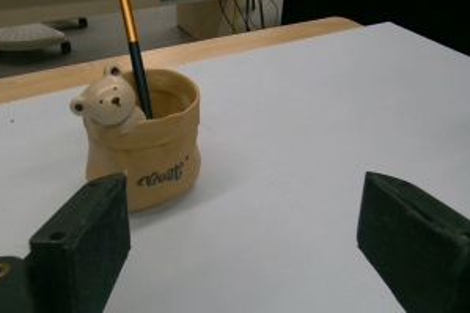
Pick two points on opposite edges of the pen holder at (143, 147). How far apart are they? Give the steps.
Actual span: about 6.9 cm
Opposite edges: (89, 139), (196, 136)
Apparent span = sqrt((196 - 89)^2 + (139 - 136)^2) = 107 px
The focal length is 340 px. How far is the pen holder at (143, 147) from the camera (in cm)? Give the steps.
Distance = focal length * actual span / apparent span = 340 * 6.9 / 107 = 21.9 cm
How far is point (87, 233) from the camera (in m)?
0.07
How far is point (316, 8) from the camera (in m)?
1.38
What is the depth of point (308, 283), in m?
0.22
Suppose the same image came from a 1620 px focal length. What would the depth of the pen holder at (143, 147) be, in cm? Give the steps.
Distance = focal length * actual span / apparent span = 1620 * 6.9 / 107 = 104.5 cm
